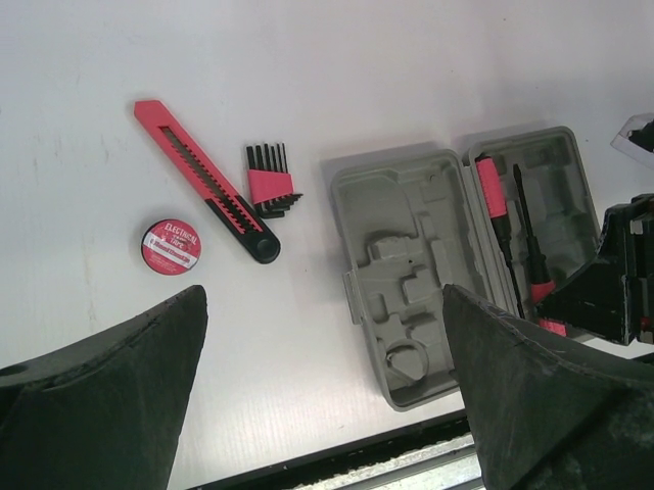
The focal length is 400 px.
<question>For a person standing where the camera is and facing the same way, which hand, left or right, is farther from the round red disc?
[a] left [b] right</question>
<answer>b</answer>
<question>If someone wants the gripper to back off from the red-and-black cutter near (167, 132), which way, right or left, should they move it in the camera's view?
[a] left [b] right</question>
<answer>b</answer>
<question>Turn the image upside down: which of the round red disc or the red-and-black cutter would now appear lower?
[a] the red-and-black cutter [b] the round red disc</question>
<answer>a</answer>
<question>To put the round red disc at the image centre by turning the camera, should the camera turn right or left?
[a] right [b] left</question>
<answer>b</answer>
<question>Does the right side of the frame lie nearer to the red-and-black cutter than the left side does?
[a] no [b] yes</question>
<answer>a</answer>
